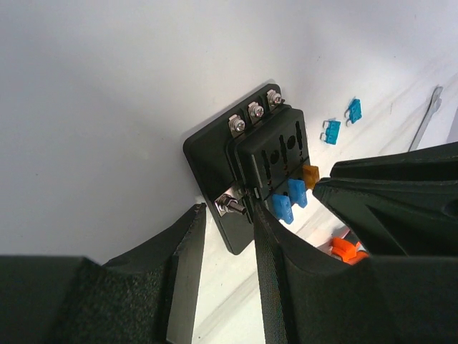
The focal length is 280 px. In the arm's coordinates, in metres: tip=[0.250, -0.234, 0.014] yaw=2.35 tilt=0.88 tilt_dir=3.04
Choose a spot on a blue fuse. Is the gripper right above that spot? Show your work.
Blue fuse: pixel (282, 203)
Spot straight below the gripper: (217, 207)
Error right in the image ~ 0.026 m
Error up in the image ~ 0.001 m
Image right, in the arm's axes = (cos(yaw), sin(yaw)) = (cos(2.35), sin(2.35)) = (-0.703, 0.711)
Image up, in the arm's axes = (-sin(yaw), cos(yaw)) = (-0.711, -0.703)
Move = error right * image right + error up * image up = 0.026 * (-0.703, 0.711) + 0.001 * (-0.711, -0.703) = (-0.019, 0.018) m
Target = tip + move = (0.250, -0.234) + (-0.019, 0.018) = (0.231, -0.216) m
Distance to move = sqrt((-0.019)**2 + 0.018**2) = 0.026 m
Lined up (within 0.02 m)? 0.026 >= 0.02, so no
